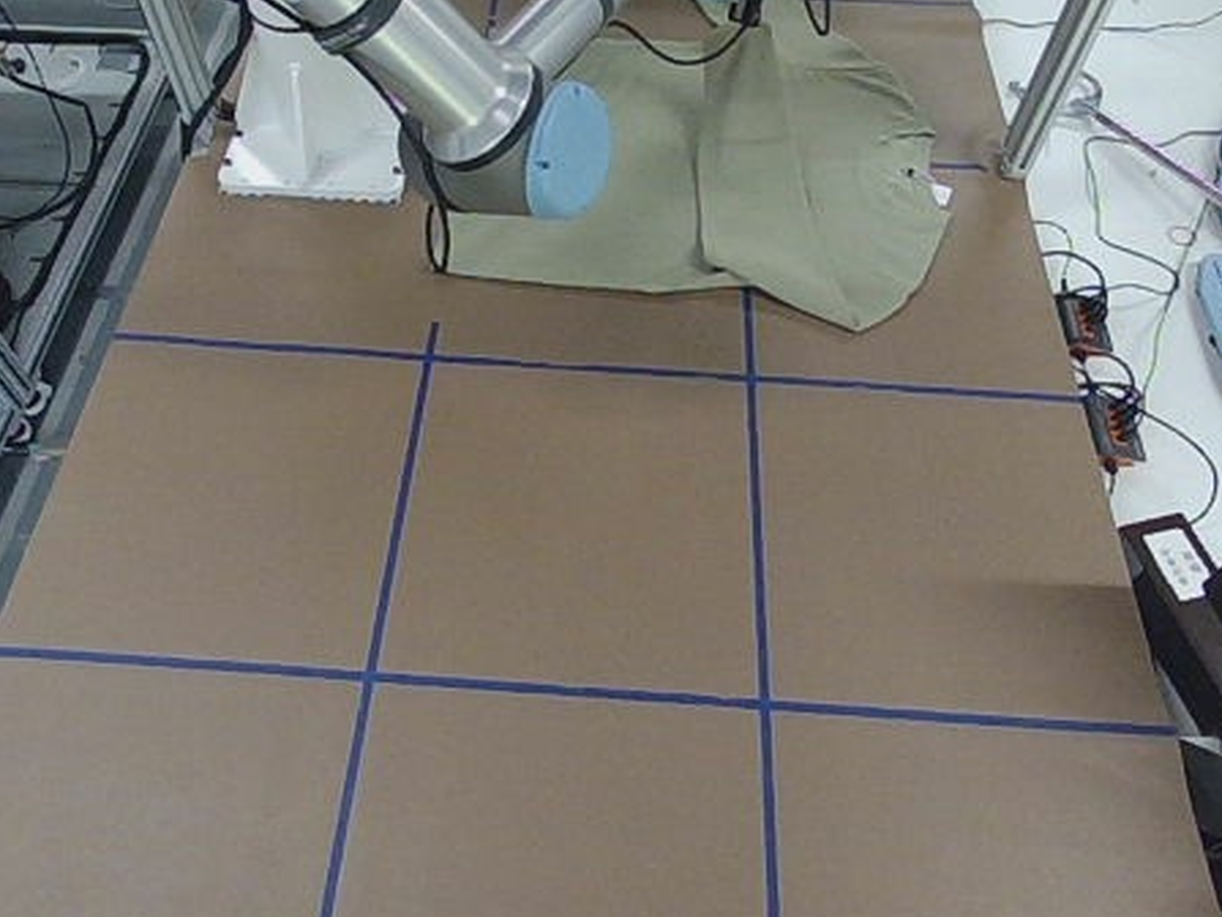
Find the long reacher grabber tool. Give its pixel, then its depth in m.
(1086, 102), 1.681 m
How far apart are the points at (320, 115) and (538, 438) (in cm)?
56.4
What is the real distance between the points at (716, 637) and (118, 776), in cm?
60.0
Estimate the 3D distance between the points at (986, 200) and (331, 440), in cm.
95.1
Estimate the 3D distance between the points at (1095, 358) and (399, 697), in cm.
102.0
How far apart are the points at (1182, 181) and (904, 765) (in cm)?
111.5
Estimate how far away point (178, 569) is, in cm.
108.8
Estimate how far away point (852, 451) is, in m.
1.18
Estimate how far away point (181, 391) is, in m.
1.22
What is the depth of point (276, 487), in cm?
114.8
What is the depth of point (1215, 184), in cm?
154.2
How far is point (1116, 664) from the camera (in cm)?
102.8
